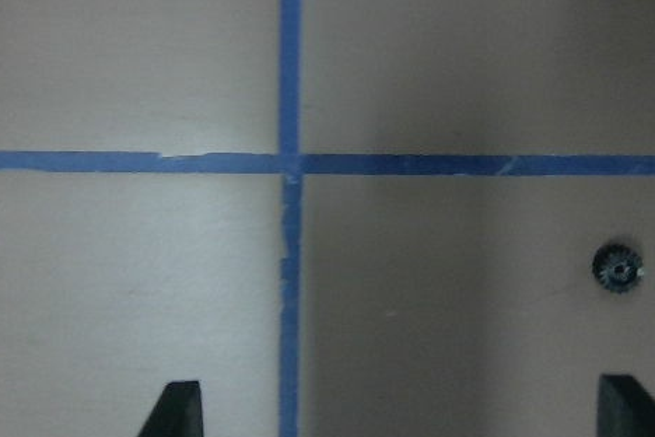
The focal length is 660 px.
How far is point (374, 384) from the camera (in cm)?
33.9
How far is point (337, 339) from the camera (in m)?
0.335
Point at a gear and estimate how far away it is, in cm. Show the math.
Position in the image: (619, 273)
Opposite edges: (600, 249), (635, 285)
Span in the image = √((635 - 600)² + (285 - 249)²) = 50 px
Physical span ≈ 2.6 cm
Distance from the camera = focal length × physical span / span in the image = 660 × 2.6 / 50 = 34.3 cm
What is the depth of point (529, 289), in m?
0.328
